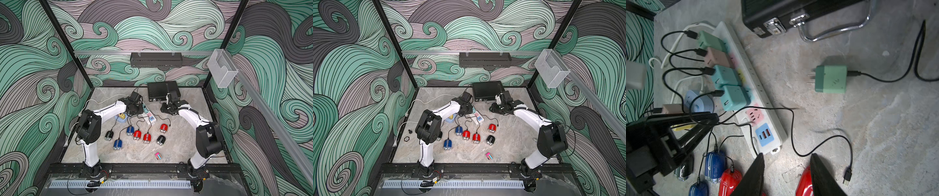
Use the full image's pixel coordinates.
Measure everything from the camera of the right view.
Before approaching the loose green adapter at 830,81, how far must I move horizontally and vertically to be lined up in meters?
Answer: 0.070 to the right and 0.031 up
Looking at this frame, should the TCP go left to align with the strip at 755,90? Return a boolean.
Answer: true
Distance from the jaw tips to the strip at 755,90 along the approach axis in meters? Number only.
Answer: 0.143
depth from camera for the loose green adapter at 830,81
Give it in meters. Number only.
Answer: 0.172
